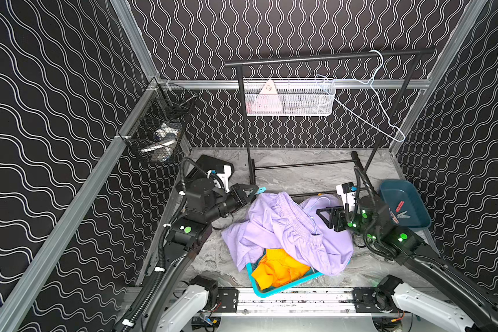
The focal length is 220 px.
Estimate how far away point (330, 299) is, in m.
0.775
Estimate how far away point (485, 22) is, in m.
0.711
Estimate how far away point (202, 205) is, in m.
0.521
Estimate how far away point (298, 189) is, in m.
1.065
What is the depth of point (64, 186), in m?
0.546
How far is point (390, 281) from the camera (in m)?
0.680
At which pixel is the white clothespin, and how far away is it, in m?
(402, 215), 0.959 m
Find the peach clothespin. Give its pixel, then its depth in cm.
(394, 218), 94.3 cm
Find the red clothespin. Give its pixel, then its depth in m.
(401, 203), 0.977 m
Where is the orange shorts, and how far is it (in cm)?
(276, 267), 78.5 cm
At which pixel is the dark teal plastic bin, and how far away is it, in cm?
(393, 192), 105.4 cm
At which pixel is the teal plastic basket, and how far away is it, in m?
(312, 276), 0.730 m
